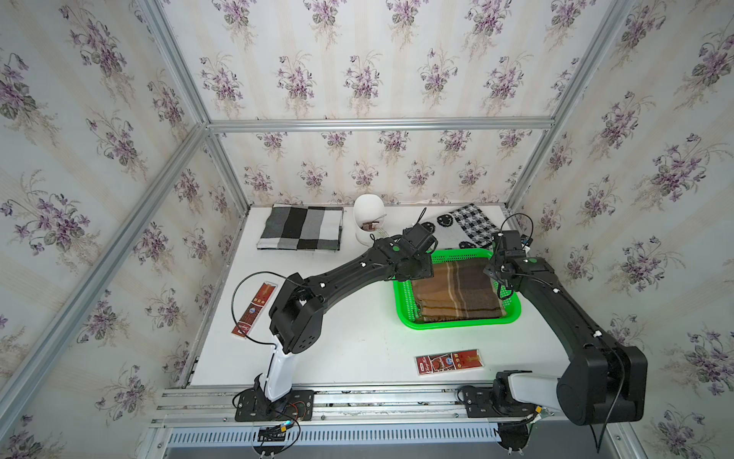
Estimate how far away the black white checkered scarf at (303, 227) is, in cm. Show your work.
Opposite edges: (265, 227), (341, 227)
Actual size ≈ 31.0 cm
Size in pixels = 341 - 265 = 76 px
Focal length ≈ 280 px
Depth = focal length · actual size / size in pixels = 280 · 31.0 / 76 = 114.2 cm
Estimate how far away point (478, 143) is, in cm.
106.0
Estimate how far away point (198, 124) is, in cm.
93.0
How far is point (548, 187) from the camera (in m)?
1.039
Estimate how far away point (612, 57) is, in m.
0.774
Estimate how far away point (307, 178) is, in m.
1.163
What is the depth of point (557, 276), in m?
0.999
